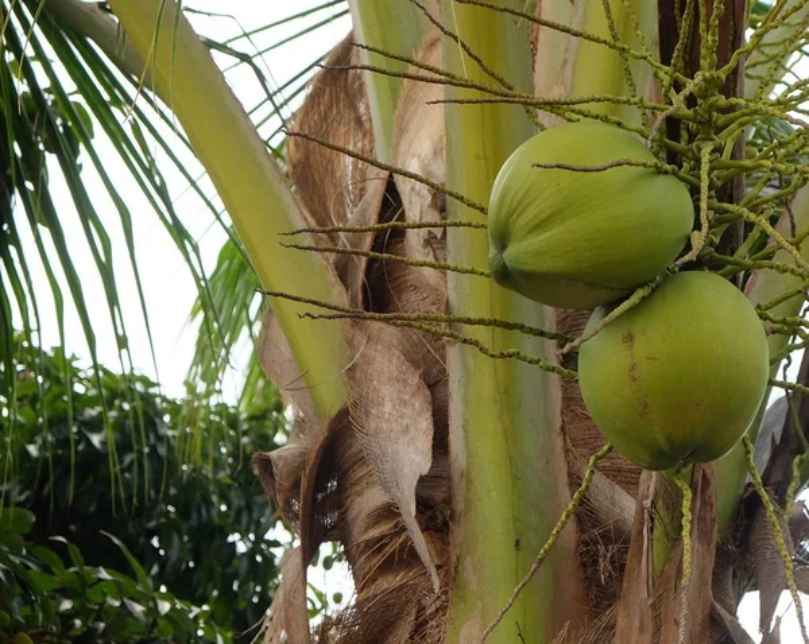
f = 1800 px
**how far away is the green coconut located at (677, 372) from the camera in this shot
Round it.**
187 centimetres.

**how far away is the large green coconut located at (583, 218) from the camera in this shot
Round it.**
189 centimetres.

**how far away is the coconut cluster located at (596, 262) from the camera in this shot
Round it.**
189 centimetres.

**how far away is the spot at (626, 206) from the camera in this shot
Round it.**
188 centimetres.

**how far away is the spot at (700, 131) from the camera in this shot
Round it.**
203 centimetres.

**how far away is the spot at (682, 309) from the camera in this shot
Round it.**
189 centimetres.

